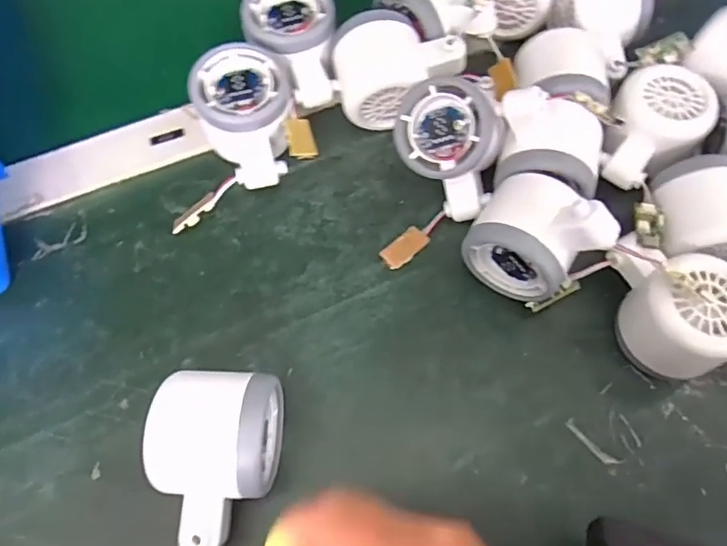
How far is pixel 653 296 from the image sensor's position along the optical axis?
28.8cm

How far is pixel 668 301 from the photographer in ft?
0.930

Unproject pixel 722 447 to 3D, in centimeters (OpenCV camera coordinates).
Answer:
(20.0, 9.7, 30.0)

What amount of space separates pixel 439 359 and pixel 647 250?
13.2cm

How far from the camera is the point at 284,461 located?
30.1 centimetres

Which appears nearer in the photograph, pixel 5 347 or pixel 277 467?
pixel 277 467

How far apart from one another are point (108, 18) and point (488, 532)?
0.554m

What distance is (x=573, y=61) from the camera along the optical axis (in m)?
0.346

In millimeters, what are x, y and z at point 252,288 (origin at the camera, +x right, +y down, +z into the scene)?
(-68, 10, 346)

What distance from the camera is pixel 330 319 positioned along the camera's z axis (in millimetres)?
336

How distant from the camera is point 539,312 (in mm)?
333

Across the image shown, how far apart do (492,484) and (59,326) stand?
0.868 feet

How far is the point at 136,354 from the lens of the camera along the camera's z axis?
1.075ft

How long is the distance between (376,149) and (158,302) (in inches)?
6.85

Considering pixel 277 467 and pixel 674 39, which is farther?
pixel 674 39

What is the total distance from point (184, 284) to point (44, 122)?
9.93 inches

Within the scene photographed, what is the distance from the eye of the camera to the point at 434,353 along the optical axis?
0.324 meters

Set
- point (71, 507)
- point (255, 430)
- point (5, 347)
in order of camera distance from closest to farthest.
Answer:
point (255, 430) → point (71, 507) → point (5, 347)

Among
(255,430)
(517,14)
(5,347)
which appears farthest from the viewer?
(517,14)

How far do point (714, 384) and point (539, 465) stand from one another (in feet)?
0.382

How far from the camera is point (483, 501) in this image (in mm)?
292

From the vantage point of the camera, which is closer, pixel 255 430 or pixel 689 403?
pixel 255 430

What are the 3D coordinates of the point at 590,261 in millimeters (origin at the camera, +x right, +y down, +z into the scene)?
(135, -7, 325)
